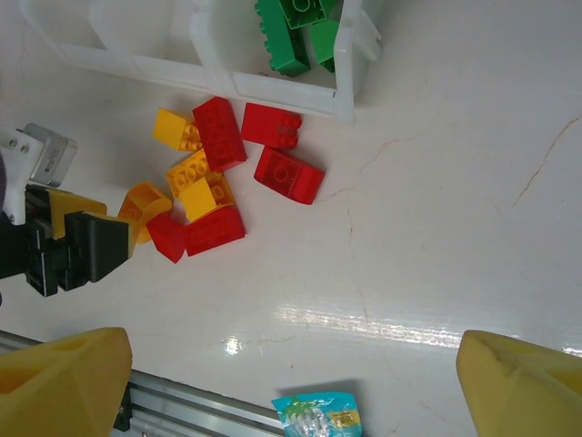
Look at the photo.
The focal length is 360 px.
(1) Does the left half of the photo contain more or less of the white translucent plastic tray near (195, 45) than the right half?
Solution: more
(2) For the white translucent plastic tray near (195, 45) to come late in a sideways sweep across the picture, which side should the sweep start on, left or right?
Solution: right
